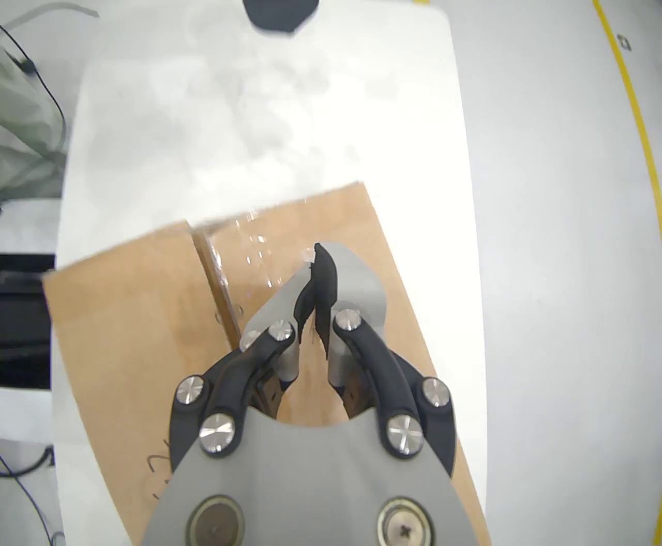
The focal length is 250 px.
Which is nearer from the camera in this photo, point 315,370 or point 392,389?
point 392,389

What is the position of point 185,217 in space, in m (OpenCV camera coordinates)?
(-0.188, -0.062, 0.335)

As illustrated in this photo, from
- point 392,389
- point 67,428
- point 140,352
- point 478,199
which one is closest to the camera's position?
point 392,389

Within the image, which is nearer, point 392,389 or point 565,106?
point 392,389

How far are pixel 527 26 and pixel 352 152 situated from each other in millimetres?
1750

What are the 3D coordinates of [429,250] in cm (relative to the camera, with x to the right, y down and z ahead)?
(15.4, -1.7, 35.3)

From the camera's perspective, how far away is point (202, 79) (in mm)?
352

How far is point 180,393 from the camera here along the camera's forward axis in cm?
6.8

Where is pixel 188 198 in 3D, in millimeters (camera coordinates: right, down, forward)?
(-185, -89, 338)

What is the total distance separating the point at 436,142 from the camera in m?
0.367

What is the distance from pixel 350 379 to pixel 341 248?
55 millimetres

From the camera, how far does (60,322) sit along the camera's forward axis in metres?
0.154

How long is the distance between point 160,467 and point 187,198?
0.989 feet

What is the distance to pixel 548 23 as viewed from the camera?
46.53 inches

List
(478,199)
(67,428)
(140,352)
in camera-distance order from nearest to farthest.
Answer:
1. (140,352)
2. (67,428)
3. (478,199)

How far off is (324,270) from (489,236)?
3.807 ft

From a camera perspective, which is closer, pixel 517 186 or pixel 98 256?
pixel 98 256

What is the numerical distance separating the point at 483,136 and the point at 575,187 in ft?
1.793

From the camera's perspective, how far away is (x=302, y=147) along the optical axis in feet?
1.158

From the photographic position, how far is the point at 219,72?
355 mm

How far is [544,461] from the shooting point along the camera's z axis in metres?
0.954

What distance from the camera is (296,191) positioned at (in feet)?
1.139

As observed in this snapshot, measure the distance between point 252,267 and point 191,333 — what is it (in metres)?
0.057
